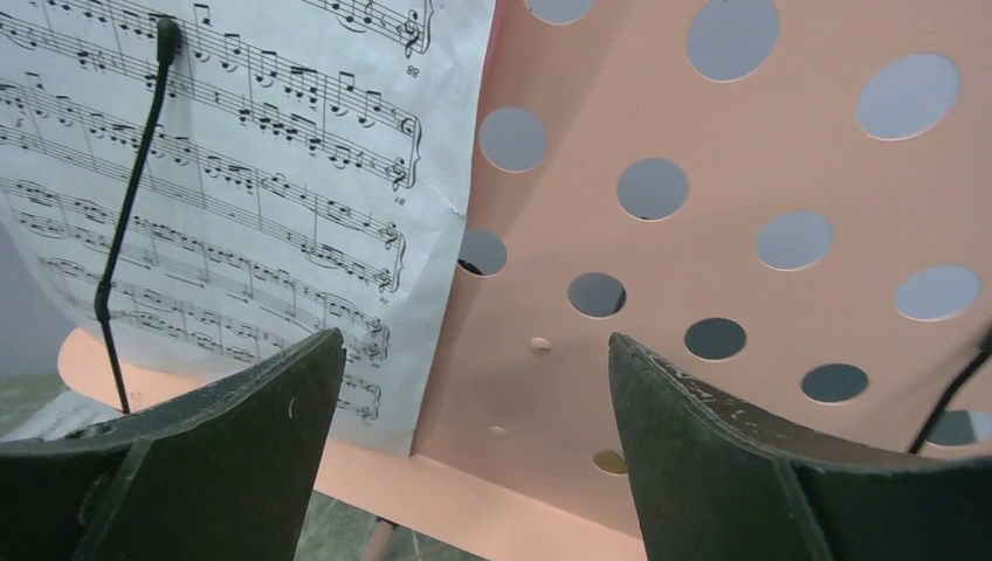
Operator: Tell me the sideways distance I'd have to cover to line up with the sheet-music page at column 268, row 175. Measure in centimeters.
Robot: left 7.1 cm
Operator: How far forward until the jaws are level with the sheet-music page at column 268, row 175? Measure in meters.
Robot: 0.054 m
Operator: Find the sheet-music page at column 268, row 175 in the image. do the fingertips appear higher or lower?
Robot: lower
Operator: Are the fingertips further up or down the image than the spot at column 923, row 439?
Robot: up
